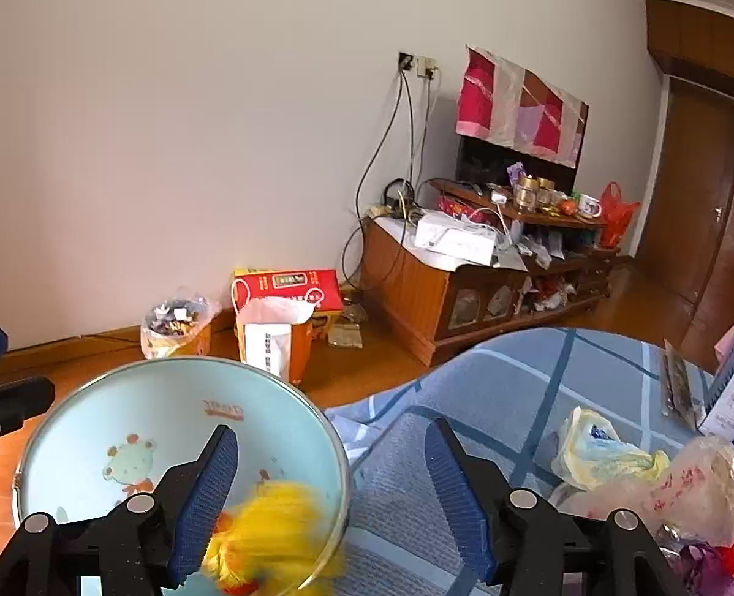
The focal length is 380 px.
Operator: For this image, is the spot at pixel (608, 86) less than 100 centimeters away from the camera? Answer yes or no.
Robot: No
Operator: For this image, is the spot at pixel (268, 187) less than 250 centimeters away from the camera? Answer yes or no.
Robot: Yes
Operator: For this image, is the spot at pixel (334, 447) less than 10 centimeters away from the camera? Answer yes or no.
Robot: No
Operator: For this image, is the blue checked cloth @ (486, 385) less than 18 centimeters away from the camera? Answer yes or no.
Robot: No
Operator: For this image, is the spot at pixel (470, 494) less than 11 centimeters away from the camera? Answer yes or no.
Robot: Yes
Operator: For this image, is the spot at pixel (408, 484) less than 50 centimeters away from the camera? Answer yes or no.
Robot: Yes
